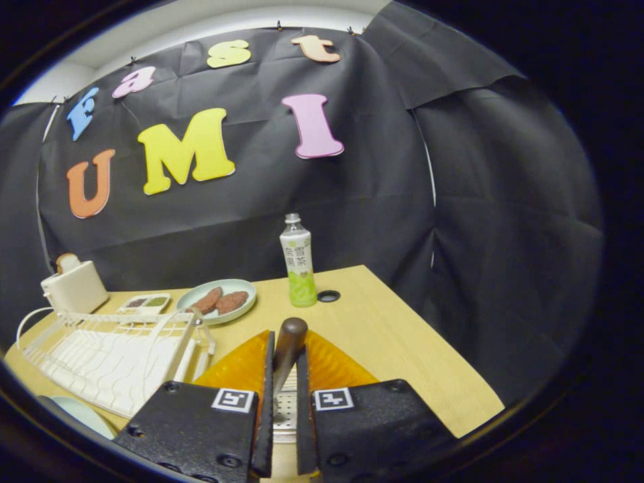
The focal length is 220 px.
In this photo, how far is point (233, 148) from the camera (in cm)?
61.9

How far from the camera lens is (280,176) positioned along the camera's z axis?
0.67 m

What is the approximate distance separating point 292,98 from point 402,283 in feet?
3.07

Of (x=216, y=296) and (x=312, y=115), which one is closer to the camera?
(x=216, y=296)

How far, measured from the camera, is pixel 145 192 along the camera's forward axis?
55.3cm

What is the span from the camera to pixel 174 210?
1.963 ft

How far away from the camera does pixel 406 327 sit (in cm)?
30.8

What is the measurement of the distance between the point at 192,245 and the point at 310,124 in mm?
637

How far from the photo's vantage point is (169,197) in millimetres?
585

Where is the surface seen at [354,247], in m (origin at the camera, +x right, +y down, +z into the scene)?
(0.118, 0.026, 0.776)

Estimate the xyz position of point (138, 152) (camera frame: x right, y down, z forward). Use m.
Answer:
(-0.650, -0.393, 0.507)

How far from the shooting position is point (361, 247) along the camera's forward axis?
30.78 inches

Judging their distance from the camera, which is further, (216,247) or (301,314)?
(216,247)

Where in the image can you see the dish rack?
(113, 352)

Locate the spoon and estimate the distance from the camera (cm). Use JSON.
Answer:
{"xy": [288, 349], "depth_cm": 10.2}

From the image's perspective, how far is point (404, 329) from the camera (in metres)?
0.30

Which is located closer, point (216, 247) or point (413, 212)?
point (216, 247)

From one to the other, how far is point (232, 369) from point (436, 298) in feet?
3.07

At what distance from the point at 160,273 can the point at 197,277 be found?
15.3cm
